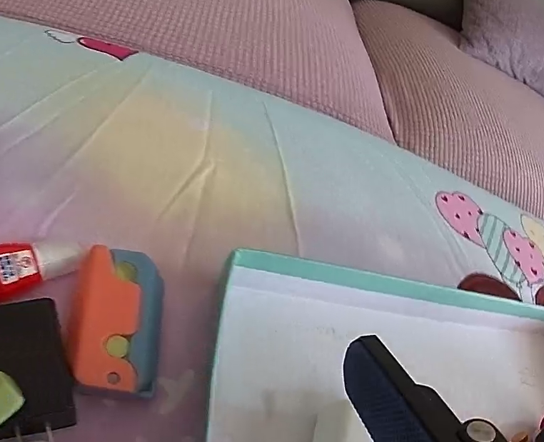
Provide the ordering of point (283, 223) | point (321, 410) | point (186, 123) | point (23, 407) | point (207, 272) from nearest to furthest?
1. point (23, 407)
2. point (321, 410)
3. point (207, 272)
4. point (283, 223)
5. point (186, 123)

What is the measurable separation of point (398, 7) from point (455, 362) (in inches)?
29.65

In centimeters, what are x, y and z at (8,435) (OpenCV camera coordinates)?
(-9.5, 8.4, 13.1)

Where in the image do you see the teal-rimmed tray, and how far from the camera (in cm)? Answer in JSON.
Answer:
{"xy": [392, 289], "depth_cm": 23.8}

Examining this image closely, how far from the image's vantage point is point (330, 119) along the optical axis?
373 millimetres

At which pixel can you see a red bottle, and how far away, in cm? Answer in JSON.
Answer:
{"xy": [0, 271], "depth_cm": 16.6}

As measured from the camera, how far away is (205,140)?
0.288 m

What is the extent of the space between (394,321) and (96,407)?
0.171 meters

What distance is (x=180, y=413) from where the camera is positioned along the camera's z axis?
0.179 meters

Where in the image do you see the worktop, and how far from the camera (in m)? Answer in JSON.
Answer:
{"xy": [164, 153], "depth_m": 0.266}

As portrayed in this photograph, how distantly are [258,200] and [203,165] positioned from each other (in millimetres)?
41

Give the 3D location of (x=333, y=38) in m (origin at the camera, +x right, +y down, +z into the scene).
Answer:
(0.086, -0.226, 0.519)

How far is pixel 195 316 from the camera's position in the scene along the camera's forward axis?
21.0 centimetres

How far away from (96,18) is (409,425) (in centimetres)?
41.4

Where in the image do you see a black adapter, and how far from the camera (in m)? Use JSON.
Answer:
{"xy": [21, 360], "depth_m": 0.142}

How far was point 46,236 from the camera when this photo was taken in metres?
0.200

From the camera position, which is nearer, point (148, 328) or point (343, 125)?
point (148, 328)

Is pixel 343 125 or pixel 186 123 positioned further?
pixel 343 125

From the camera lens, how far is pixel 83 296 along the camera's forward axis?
0.177m

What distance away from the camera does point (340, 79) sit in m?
0.454

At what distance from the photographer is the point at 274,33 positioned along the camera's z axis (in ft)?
1.495
